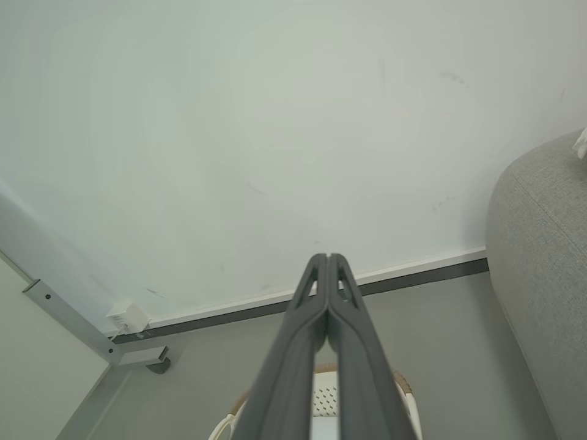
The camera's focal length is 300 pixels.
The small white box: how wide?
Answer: Best guess: 0.110 m.
